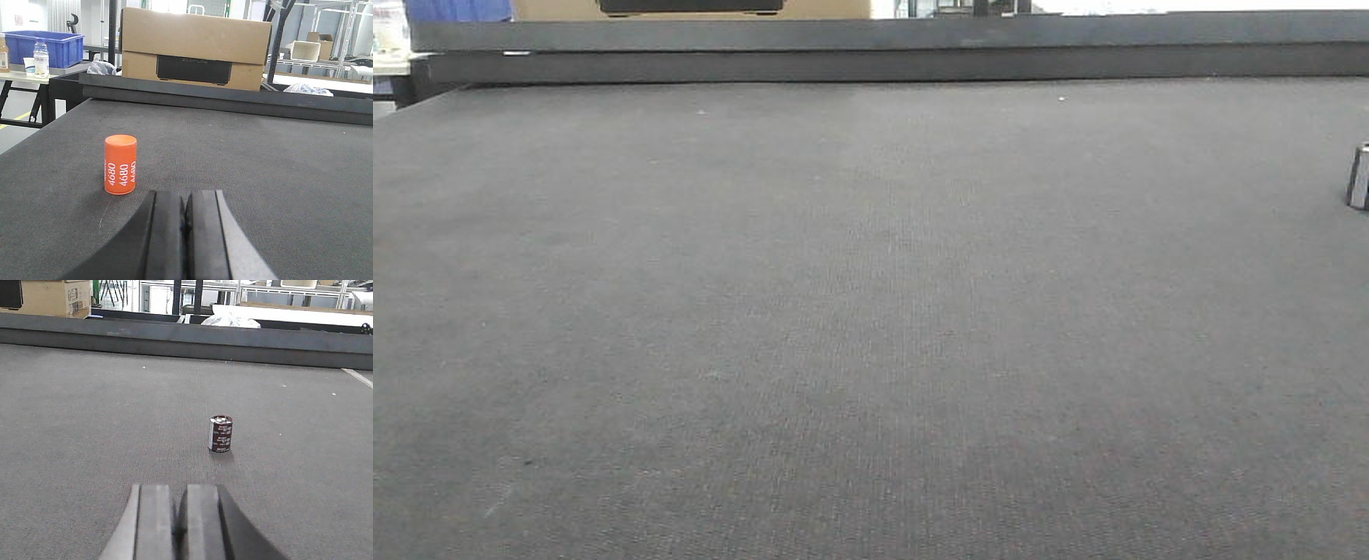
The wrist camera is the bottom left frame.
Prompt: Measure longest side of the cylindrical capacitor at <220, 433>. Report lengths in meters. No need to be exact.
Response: Approximately 0.05 m.

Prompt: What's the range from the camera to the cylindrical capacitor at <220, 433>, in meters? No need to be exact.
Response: The camera is 0.46 m from the cylindrical capacitor at <220, 433>.

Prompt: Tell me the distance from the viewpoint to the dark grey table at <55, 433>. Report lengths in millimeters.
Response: Somewhere near 490 mm.

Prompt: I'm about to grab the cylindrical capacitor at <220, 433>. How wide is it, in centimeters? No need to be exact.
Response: Roughly 3 cm.

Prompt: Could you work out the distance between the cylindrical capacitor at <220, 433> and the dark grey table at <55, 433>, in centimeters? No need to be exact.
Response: Somewhere around 22 cm.

